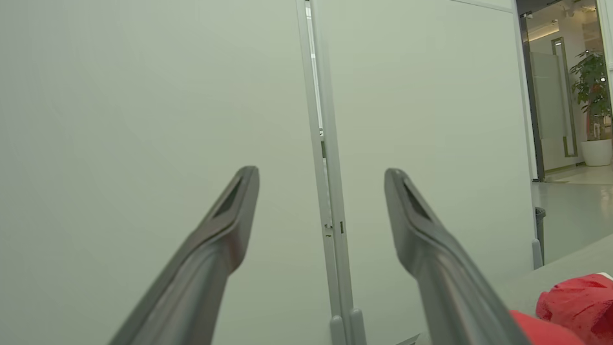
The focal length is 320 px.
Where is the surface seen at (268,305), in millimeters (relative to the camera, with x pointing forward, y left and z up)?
(826, 97, -344)

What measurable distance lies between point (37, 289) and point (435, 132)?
3.824ft

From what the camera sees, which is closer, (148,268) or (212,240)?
(212,240)

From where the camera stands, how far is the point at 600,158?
3.835 metres

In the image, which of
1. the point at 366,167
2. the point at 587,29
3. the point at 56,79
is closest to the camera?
the point at 56,79

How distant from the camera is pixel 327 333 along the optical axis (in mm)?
902

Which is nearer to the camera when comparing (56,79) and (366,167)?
(56,79)

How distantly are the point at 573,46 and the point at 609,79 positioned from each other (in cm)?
74.4

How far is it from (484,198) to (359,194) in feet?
1.944

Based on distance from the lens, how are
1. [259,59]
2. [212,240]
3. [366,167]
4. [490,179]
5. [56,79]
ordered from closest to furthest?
[212,240]
[56,79]
[259,59]
[366,167]
[490,179]

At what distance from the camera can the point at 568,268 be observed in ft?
2.481

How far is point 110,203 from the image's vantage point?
0.665m

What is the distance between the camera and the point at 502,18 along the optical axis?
51.62 inches

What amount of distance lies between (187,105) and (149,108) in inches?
3.16

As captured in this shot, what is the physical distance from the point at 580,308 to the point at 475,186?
804 mm

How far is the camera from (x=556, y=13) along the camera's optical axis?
3853 millimetres

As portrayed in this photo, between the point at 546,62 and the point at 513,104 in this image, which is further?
the point at 546,62

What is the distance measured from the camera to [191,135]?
74.0cm

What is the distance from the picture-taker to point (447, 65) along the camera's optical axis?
1.145 meters

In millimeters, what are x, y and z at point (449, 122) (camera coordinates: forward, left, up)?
(1138, -524, 184)

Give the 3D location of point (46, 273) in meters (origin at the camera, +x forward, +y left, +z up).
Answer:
(0.615, 0.511, -0.199)

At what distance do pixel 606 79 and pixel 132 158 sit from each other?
16.601ft

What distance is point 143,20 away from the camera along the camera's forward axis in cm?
68.9
